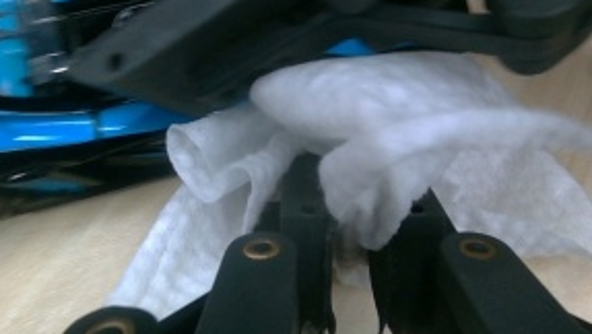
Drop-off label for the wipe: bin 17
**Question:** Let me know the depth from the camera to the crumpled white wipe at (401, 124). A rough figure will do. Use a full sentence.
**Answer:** The distance between the camera and the crumpled white wipe at (401, 124) comes out to 66 millimeters.

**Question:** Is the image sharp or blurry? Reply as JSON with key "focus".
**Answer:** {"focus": "blurry"}

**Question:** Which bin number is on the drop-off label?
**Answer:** The drop-off label says bin 17.

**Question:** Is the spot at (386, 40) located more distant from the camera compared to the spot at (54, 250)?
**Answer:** No.

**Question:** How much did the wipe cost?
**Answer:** I can't tell the wipe's price from the photo.

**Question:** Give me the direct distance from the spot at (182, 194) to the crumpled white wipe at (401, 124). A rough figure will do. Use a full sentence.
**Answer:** The distance of the spot at (182, 194) from the crumpled white wipe at (401, 124) is about 49 millimeters.

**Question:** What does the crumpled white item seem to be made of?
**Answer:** It seems to be made of thin paper or a soft, cloth-like tissue.

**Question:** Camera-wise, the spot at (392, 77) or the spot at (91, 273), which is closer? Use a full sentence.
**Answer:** Between the spot at (392, 77) and the spot at (91, 273), the one closer to the camera is the spot at (392, 77).

